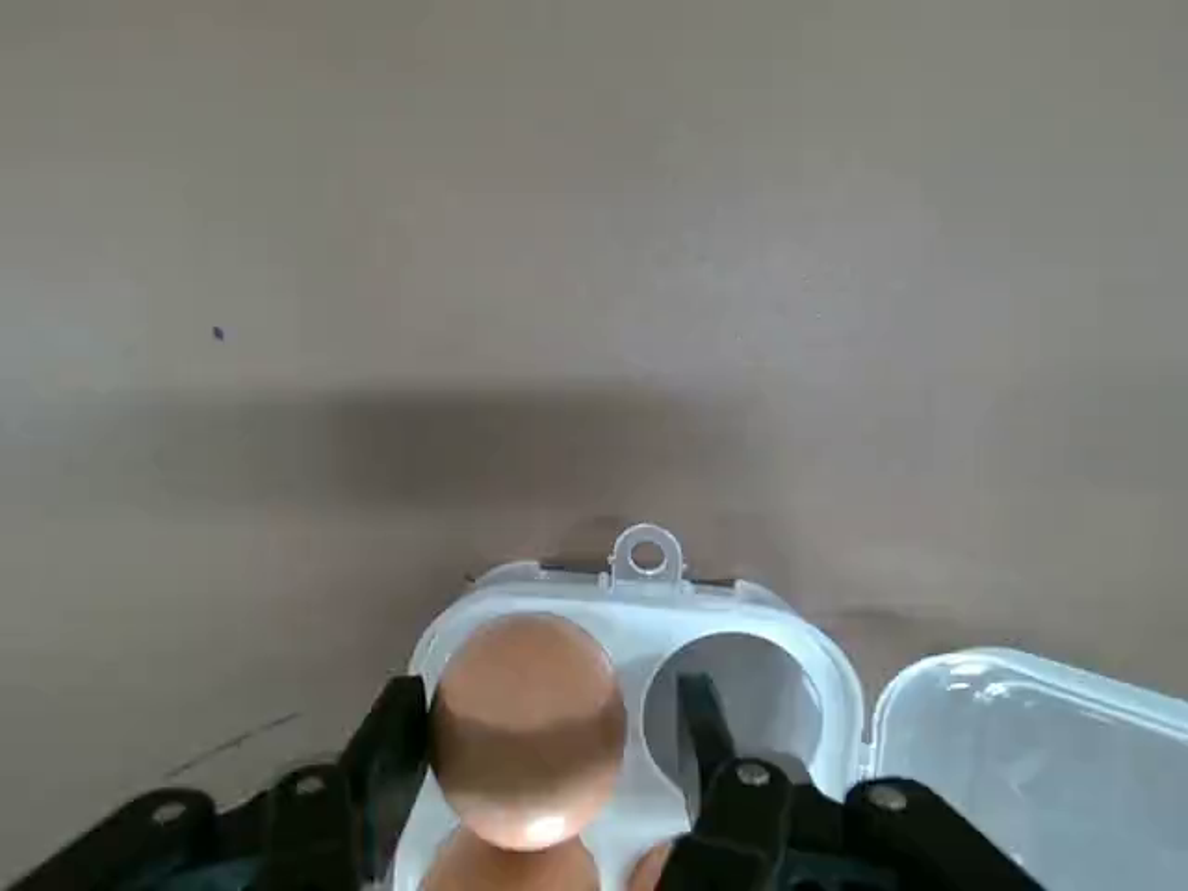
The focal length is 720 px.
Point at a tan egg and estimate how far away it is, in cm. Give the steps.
Pixel: (529, 715)
Endpoints: (528, 615), (528, 849)
Size in the image = 849 − 615 = 234 px
Physical size ≈ 4.4 cm
Distance = focal length × physical size ÷ size in the image = 720 × 4.4 ÷ 234 = 13.5 cm
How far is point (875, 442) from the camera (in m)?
0.188
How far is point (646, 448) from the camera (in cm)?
19.0
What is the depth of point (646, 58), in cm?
18.3
